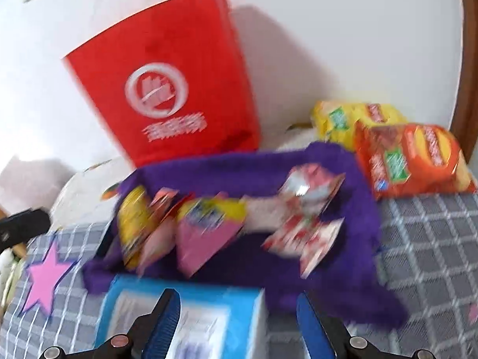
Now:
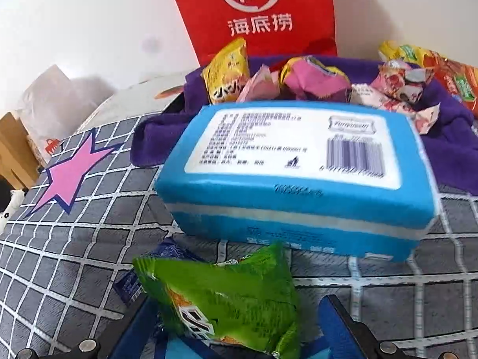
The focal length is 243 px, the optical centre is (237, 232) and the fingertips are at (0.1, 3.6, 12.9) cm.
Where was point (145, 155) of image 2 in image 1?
[91, 290]
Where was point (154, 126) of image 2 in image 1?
[91, 272]
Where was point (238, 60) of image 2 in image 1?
[141, 211]
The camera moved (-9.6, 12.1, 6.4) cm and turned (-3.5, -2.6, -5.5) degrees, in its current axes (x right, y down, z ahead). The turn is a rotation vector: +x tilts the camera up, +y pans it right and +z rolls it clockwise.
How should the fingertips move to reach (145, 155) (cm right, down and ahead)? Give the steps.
In image 1: (91, 290)
Lens distortion: too large to triangulate
Depth ≈ 23.1 cm
Right of the camera ≈ -9.6 cm
Down from the camera ≈ -8.0 cm
From the fingertips = (right, down, depth) - fingertips = (-9.6, -8.0, 23.1) - (0.1, 3.6, 12.9) = (-9.7, -11.6, 10.2) cm
Between the fingers? no
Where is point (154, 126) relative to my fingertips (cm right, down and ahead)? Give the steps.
In image 1: (91, 272)
Lens distortion: too large to triangulate
Depth ≈ 21.2 cm
Right of the camera ≈ -8.2 cm
Down from the camera ≈ -10.3 cm
From the fingertips = (right, down, depth) - fingertips = (-8.2, -10.3, 21.2) - (0.1, 3.6, 12.9) = (-8.3, -13.9, 8.3) cm
Between the fingers? no
